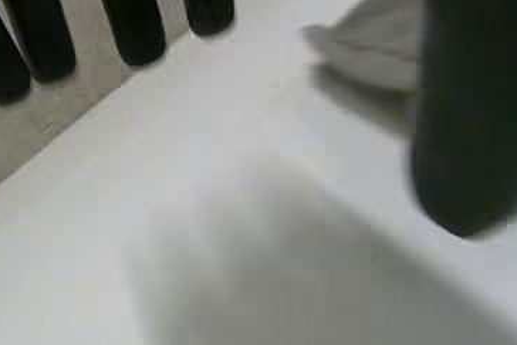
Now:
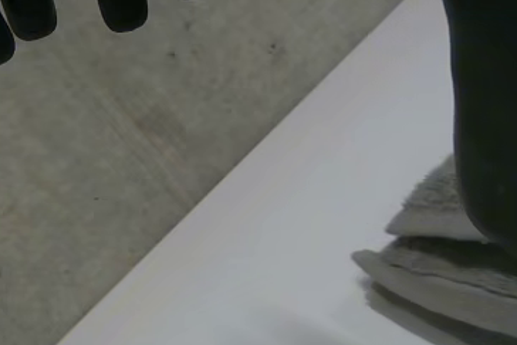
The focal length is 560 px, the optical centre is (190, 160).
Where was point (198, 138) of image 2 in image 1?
out of view
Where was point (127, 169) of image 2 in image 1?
out of view
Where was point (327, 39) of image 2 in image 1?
out of view
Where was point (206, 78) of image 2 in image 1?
out of view
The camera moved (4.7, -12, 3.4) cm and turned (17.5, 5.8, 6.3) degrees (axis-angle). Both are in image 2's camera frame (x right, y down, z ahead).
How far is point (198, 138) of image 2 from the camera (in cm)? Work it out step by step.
Match in image 1: out of view, so can't triangulate
Estimated depth ~ 66.4 cm
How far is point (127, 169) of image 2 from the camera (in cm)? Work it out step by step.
Match in image 1: out of view, so can't triangulate
Estimated depth ~ 63.4 cm
